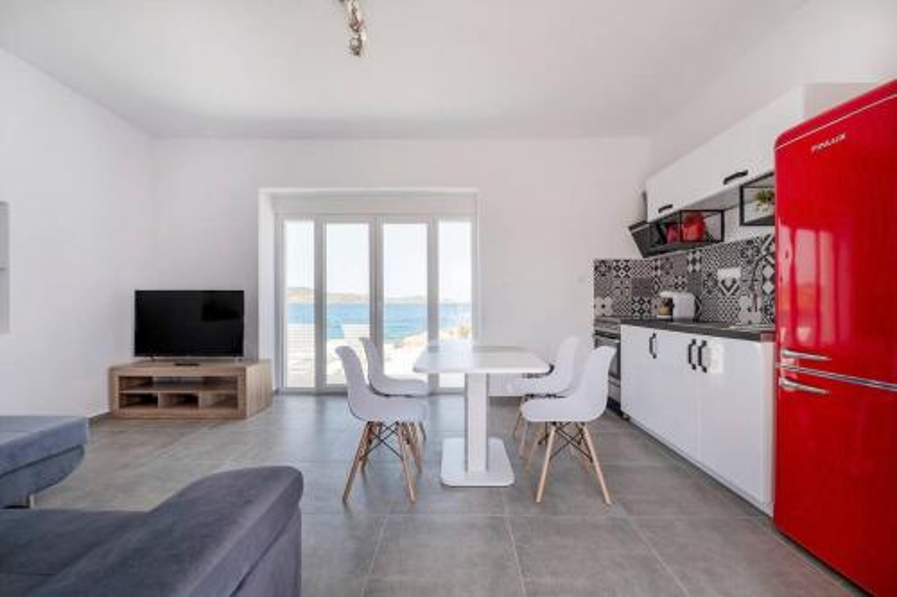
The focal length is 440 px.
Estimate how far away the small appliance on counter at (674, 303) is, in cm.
390.4
